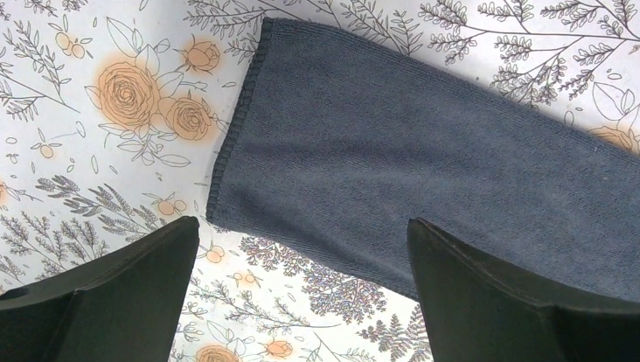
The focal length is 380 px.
Check: pixel (374, 216) nearer than 0.3 meters to camera? True or false?

true

Depth estimate for pixel (433, 91), please. Report lengths in meters. No need to be exact.

0.21

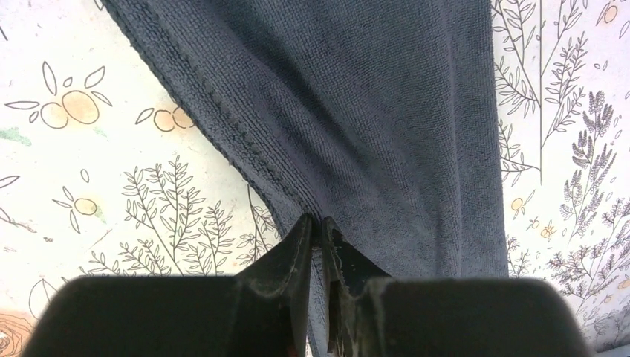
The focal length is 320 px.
Check: pixel (411, 53) nearer than 0.08 meters to camera? True or false?

false

Depth estimate for pixel (219, 137), please. Report lengths in meters. No need to be exact.

0.13

